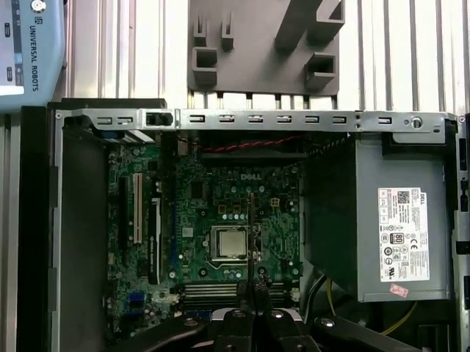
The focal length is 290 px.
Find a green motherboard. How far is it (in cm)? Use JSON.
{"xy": [178, 235], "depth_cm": 37.0}
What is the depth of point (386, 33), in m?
0.411
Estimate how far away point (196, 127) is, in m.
0.219
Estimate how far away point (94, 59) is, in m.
0.387
